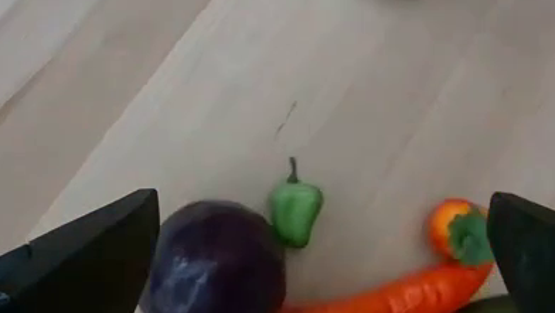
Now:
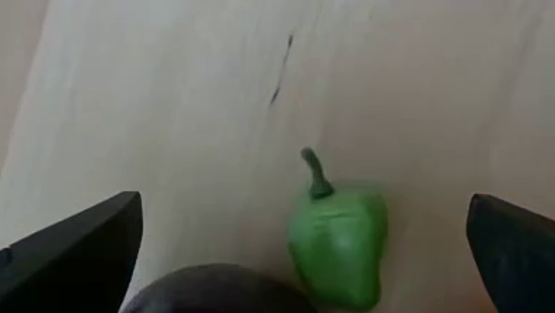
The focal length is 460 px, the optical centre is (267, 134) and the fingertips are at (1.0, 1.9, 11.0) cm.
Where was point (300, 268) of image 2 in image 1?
[274, 215]
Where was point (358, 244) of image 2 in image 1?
[307, 210]
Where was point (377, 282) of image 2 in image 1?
[309, 234]
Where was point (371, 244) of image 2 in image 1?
[312, 212]
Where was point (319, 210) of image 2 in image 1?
[291, 186]
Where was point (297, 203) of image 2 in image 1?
[279, 183]
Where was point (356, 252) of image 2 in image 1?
[304, 214]
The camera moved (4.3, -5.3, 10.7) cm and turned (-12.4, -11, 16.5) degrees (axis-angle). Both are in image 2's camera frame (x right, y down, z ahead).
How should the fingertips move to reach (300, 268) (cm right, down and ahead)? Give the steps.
Match in image 1: (274, 215)
Lens distortion: small
Corrected for the turn = (274, 215) rotated by (12.4, 11, -16.5) degrees = (371, 98)
Parallax in y = 98 - 268 = -170 px
Pixels from centre = 98 - 134 = -36 px
Depth = (focal length * move down - pixels from centre * move ahead) / parallax = (460 * (-5.3) - (-36) * 10.7) / (-170) = (-2438 - (-385.2)) / (-170) = -2052.8 / (-170) = 12.1 cm
Right of the camera = (x - centre x) * depth / focal length = (300 - 267) * 12.1 / 460 = 0.9 cm
Down from the camera = (y - centre y) * depth / focal length = (268 - 134) * 12.1 / 460 = 3.5 cm
Offset = (right, down, depth) - fingertips = (0.9, 3.5, 12.1) - (1.0, 1.9, 11.0) = (-0.1, 1.6, 1.1) cm
Would the fingertips close on that exact spot? no
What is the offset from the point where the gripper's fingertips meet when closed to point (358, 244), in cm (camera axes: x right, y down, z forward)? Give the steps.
Match in image 1: (307, 210)
Lens distortion: small
Corrected for the turn = (307, 210) rotated by (12.4, 11, -16.5) degrees = (403, 84)
Parallax in y = 84 - 244 = -160 px
Pixels from centre = 84 - 134 = -50 px
Depth = (focal length * move down - pixels from centre * move ahead) / parallax = (460 * (-5.3) - (-50) * 10.7) / (-160) = (-2438 - (-535)) / (-160) = -1903 / (-160) = 11.9 cm
Right of the camera = (x - centre x) * depth / focal length = (358 - 267) * 11.9 / 460 = 2.4 cm
Down from the camera = (y - centre y) * depth / focal length = (244 - 134) * 11.9 / 460 = 2.8 cm
Offset = (right, down, depth) - fingertips = (2.4, 2.8, 11.9) - (1.0, 1.9, 11.0) = (1.4, 0.9, 0.9) cm
Would the fingertips close on that exact spot? maybe
